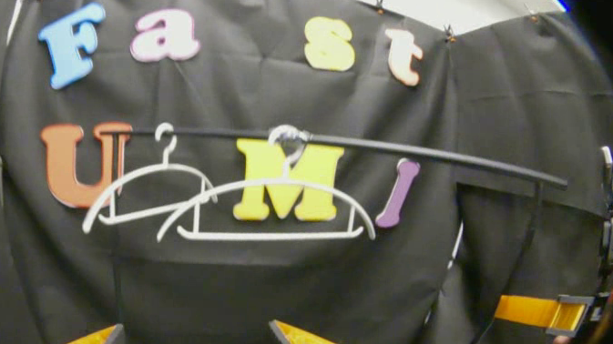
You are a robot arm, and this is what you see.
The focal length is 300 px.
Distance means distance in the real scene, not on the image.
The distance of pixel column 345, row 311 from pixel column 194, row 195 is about 29.1 in.
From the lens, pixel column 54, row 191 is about 23.8 in away.
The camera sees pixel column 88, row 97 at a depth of 25.3 in.
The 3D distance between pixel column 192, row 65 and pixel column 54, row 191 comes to 23.5 in.
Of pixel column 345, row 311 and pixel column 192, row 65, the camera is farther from pixel column 345, row 311.
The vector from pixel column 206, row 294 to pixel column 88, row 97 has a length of 31.5 in.
